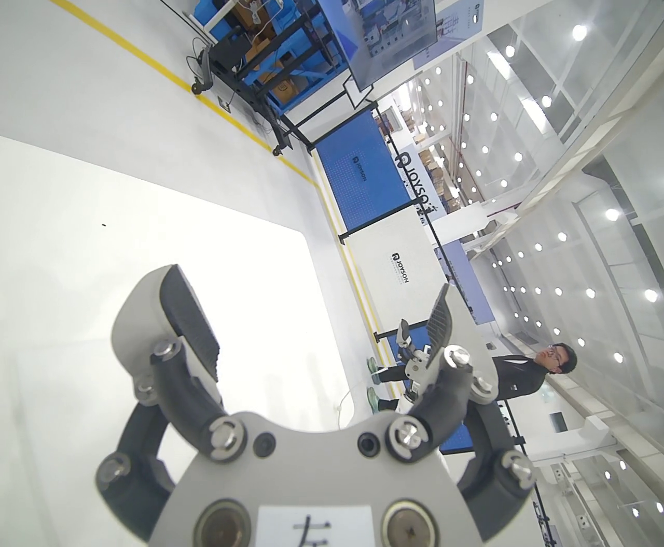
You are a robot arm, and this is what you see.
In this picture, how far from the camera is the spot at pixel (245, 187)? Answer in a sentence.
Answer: The estimated depth of the spot at pixel (245, 187) from the camera is 194.3 centimetres.
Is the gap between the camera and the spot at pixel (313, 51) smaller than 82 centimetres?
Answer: No.
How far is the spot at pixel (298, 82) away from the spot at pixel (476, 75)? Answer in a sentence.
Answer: The direct distance between the spot at pixel (298, 82) and the spot at pixel (476, 75) works out to 465.9 centimetres.
